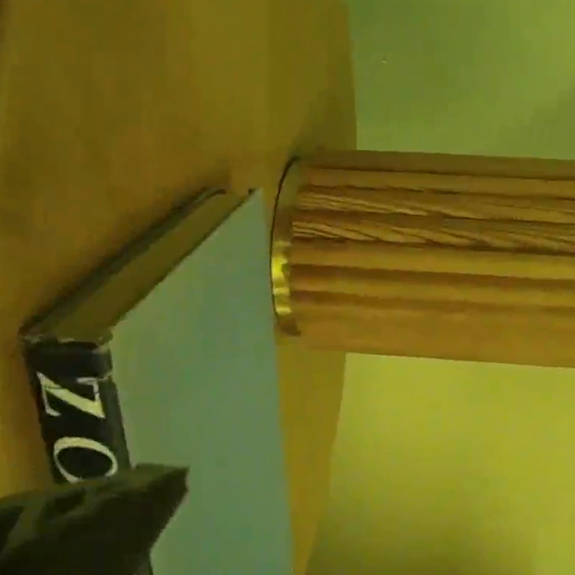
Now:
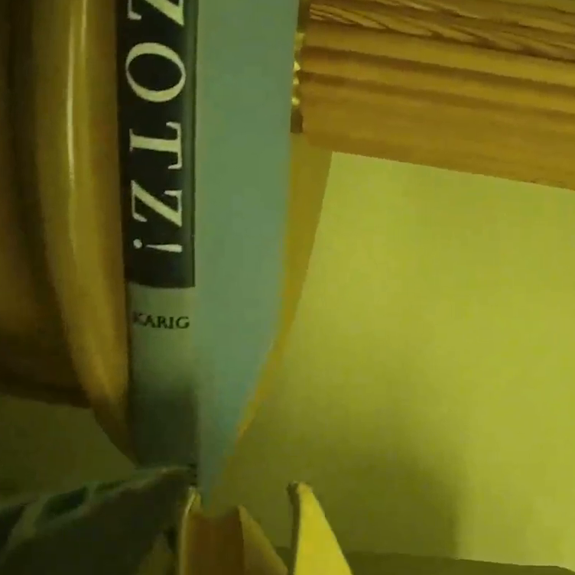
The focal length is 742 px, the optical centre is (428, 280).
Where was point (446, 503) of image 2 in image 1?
out of view
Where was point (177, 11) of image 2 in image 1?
[94, 405]
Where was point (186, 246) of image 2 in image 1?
out of view
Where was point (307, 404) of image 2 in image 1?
[365, 522]
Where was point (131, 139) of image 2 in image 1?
hidden
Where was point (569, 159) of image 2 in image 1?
out of view
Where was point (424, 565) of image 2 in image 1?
out of view
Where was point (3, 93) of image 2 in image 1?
out of view
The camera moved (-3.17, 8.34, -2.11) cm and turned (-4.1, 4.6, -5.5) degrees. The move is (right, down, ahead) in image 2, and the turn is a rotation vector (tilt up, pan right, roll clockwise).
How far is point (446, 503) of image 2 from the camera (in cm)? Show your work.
Match in image 1: out of view, so can't triangulate
Depth ≈ 120.2 cm
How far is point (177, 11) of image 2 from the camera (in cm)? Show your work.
Match in image 1: (94, 405)
Lens distortion: too large to triangulate
Depth ≈ 19.9 cm
